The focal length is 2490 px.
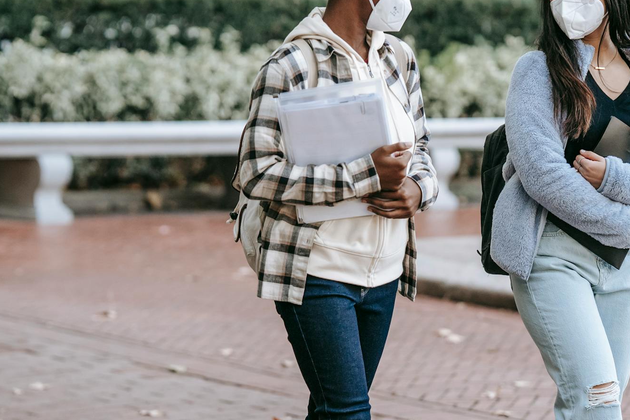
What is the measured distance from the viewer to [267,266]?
630 centimetres

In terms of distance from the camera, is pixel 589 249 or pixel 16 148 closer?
pixel 589 249

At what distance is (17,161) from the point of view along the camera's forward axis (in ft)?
72.2

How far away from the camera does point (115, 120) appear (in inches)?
955

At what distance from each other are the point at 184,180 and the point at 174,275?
7.95 m

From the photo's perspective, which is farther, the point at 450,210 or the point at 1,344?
the point at 450,210

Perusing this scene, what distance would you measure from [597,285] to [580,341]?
28cm

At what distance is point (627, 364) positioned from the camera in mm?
6902

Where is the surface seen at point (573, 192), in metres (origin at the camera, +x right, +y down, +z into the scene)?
(0.68, -0.05, 6.54)

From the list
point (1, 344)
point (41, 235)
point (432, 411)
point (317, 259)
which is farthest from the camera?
point (41, 235)

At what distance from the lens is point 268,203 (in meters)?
6.46

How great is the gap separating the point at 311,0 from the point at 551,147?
1910 centimetres

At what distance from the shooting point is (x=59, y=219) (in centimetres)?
2157

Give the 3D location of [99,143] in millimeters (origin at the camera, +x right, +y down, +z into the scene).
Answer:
(-1871, -582, 21640)

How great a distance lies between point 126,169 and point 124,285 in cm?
823

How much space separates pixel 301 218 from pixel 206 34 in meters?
18.6

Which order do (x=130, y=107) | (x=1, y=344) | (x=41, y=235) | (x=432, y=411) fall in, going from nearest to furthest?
(x=432, y=411)
(x=1, y=344)
(x=41, y=235)
(x=130, y=107)

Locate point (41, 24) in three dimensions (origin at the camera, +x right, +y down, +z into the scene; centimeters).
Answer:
(-261, -177, 2370)

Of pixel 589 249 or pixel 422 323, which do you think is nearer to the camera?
pixel 589 249

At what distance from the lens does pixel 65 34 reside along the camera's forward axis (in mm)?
24123

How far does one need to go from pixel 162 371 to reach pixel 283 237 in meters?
5.83

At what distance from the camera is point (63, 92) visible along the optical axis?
2327 cm

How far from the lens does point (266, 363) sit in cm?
1241
